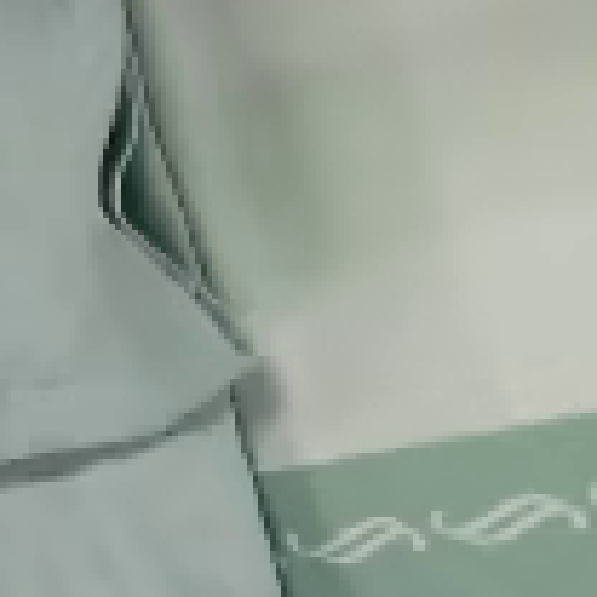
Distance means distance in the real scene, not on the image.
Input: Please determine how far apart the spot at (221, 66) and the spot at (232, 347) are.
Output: About 2.4 inches
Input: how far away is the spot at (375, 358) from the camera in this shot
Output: About 10.8 inches
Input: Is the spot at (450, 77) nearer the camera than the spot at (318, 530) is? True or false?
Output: True
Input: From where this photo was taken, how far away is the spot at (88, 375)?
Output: About 12.3 inches
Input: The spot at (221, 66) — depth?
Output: About 10.7 inches
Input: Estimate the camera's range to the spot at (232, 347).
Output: About 11.4 inches
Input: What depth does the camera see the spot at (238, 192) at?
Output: About 11.0 inches
